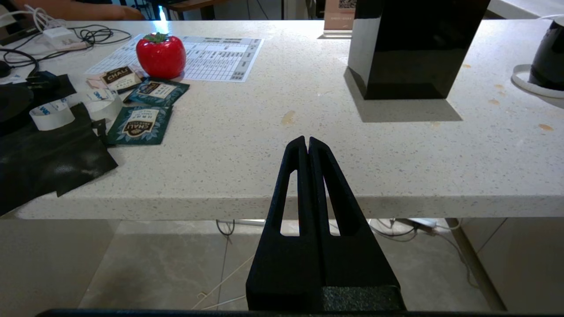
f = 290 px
1. How far into the scene is the surface at <185, 15>, counting from the camera in cm?
Around 121.0 cm.
2. Need depth of the surface at <36, 184> from the camera. (in cm)
Around 30.8 cm.
3. What's the camera depth reading for the surface at <184, 278> in cm?
Around 110.3 cm.
4. I want to know how far the surface at <220, 168> is from the camera. (in cm)
Around 33.5 cm.
